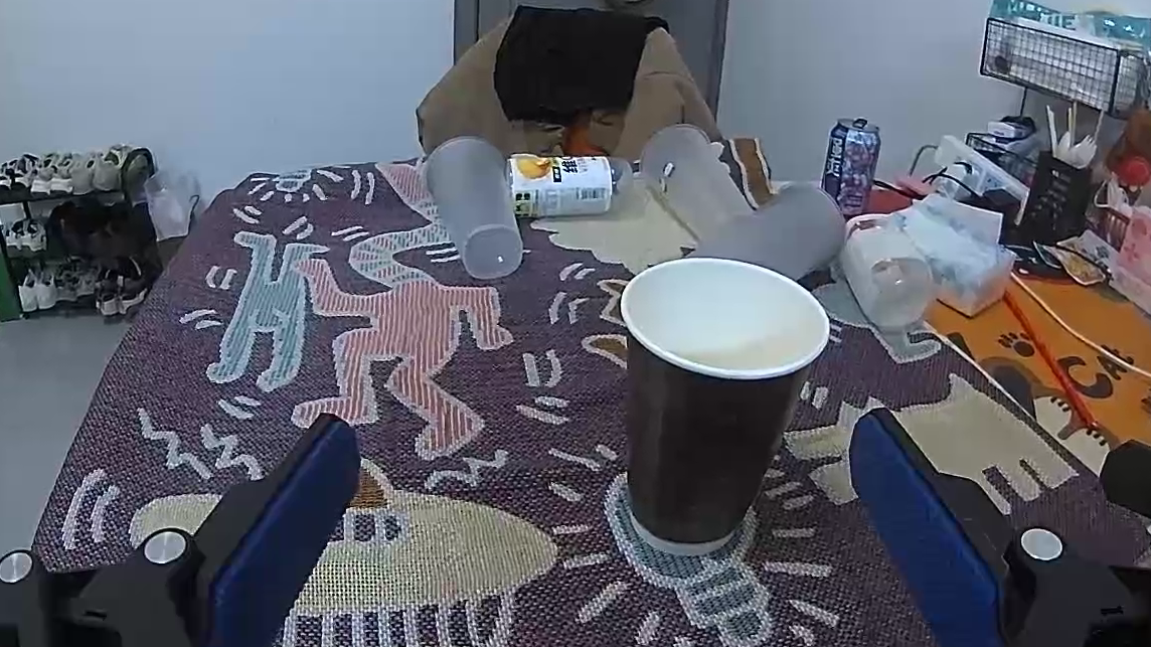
How wide do my fingers need to spread to hold the cup located at column 727, row 342? A rough figure will do. -> 0.07 m
